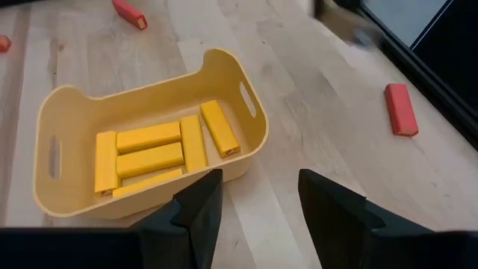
Prompt: Give the straight-line distance between the yellow tray at (149, 149) and the tool tip. (Unit: cm) Round it. Don't use digits.
Response: twenty centimetres

